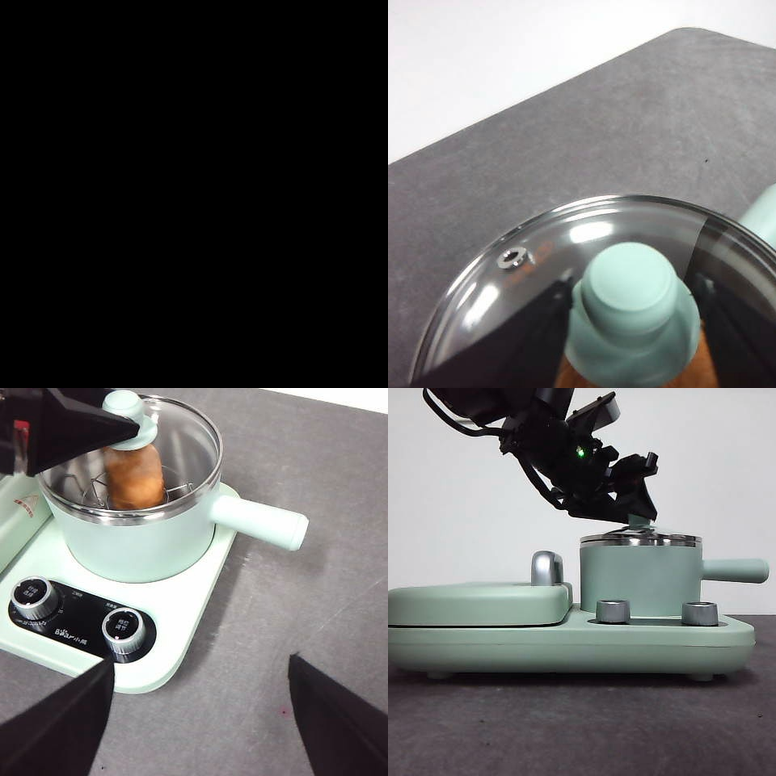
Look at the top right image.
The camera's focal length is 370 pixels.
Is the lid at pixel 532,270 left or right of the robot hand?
Left.
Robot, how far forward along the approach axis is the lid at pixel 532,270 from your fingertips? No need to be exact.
About 0.05 m.
